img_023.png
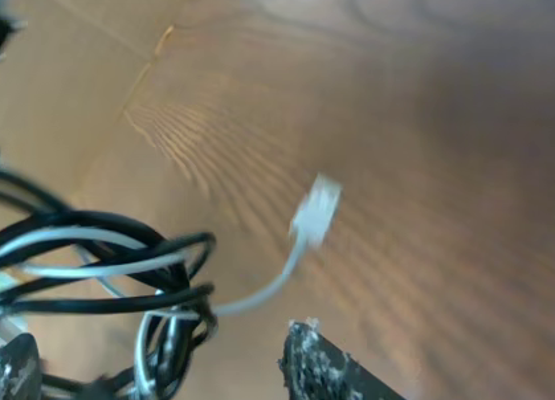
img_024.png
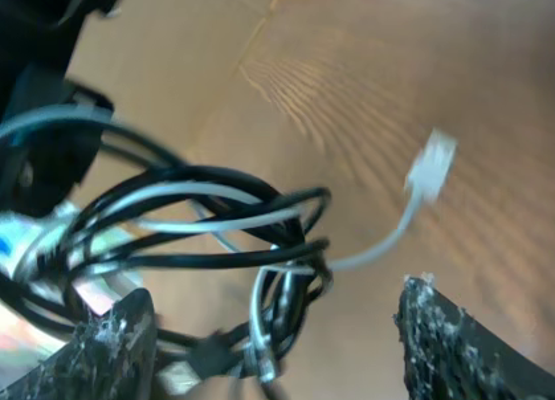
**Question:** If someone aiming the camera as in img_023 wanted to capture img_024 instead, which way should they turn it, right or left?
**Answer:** Left

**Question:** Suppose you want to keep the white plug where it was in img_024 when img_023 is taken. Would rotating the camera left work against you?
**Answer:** No

